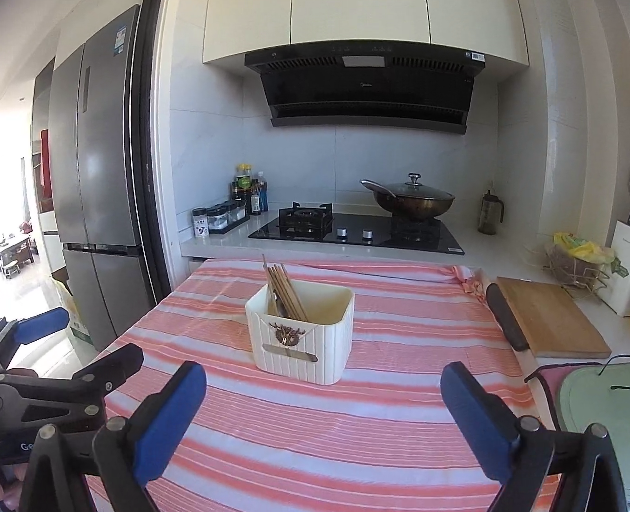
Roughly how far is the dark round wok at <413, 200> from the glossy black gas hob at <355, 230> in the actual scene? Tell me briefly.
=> Straight line: 25.9 centimeters.
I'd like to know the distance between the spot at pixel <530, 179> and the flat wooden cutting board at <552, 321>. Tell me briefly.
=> Close to 60.6 centimeters.
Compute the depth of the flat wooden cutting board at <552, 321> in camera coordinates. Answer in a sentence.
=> That's 42.9 centimeters.
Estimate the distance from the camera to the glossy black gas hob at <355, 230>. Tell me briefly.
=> About 107.9 centimeters from the camera.
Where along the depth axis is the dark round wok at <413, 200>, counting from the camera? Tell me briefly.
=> About 90.9 centimeters from the camera.
